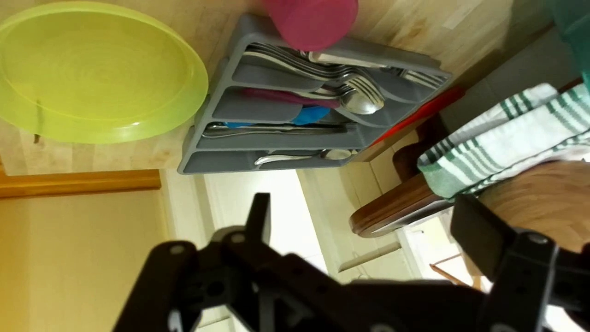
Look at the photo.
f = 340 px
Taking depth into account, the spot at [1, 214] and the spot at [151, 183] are thirty-three inches apart.
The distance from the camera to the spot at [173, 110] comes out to fifteen inches.
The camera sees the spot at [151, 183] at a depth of ninety-two inches.
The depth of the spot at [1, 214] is eighty inches.
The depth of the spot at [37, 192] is eighty-two inches.
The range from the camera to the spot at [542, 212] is seventeen inches.
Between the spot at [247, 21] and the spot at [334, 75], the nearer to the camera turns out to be the spot at [247, 21].
